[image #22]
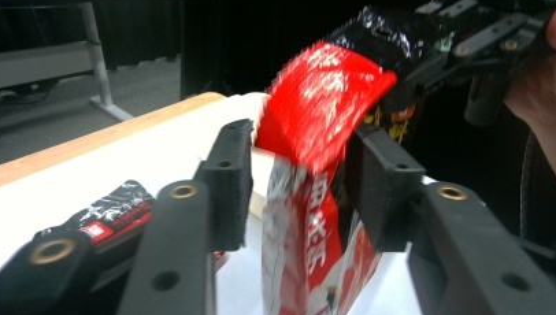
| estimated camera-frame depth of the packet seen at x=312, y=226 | 5 in. |
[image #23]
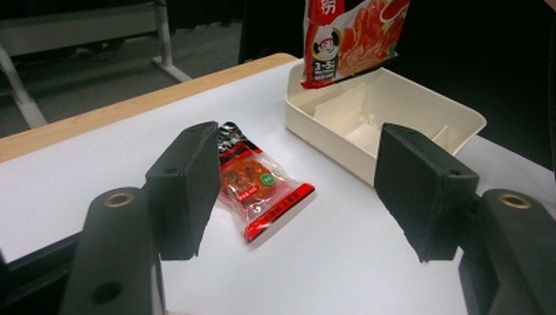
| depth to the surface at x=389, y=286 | 11 in. |
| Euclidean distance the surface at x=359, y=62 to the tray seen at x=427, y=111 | 5 in. |
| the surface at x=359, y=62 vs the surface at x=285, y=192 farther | The surface at x=359, y=62. |
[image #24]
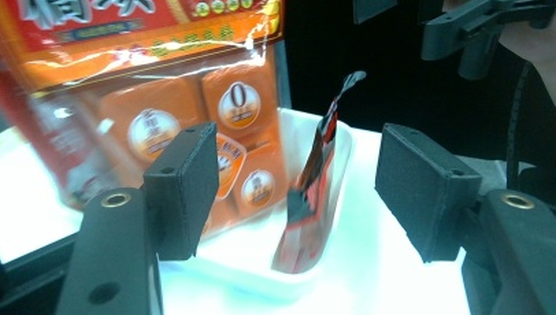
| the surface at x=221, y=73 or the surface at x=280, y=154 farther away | The surface at x=280, y=154. |
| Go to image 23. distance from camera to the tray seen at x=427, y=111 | 16 in. |
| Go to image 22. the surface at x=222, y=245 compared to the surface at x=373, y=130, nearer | The surface at x=222, y=245. |
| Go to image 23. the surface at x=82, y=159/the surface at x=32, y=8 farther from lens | The surface at x=32, y=8. |
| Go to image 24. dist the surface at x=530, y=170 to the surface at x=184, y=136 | 19 in. |
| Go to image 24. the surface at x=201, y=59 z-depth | 8 in. |
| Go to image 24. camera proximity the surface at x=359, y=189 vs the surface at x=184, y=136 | The surface at x=184, y=136. |
